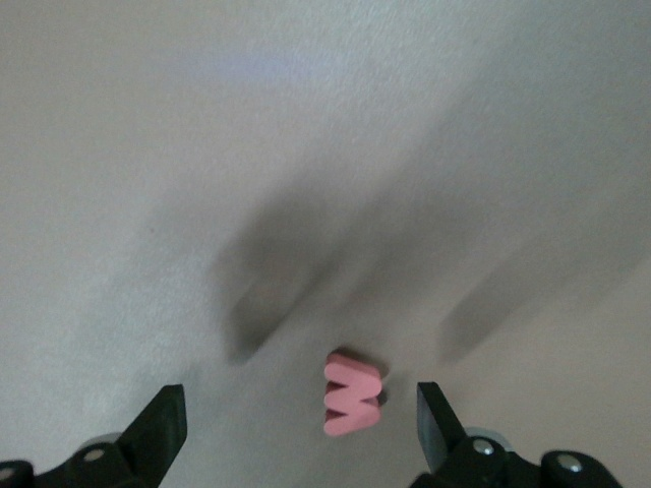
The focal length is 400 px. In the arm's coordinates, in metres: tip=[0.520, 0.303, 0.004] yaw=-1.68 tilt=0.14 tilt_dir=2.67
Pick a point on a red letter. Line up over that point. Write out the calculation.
Red letter: at (352, 392)
Going straight down, the gripper lands at: (303, 377)
Gap right in the picture ~ 0.021 m
Gap up in the picture ~ -0.003 m
Picture right, in the arm's axes = (cos(yaw), sin(yaw)) = (cos(-1.68), sin(-1.68)) = (-0.109, -0.994)
Picture up, in the arm's axes = (-sin(yaw), cos(yaw)) = (0.994, -0.109)
Move = gap right * picture right + gap up * picture up = 0.021 * (-0.109, -0.994) + (-0.003) * (0.994, -0.109) = (-0.005, -0.021) m
Goal = tip + move = (0.520, 0.303) + (-0.005, -0.021) = (0.515, 0.282) m
Length of the move = sqrt((-0.005)**2 + (-0.021)**2) = 0.022 m
Lined up before moving (within 0.02 m)? 0.022 >= 0.02, so no
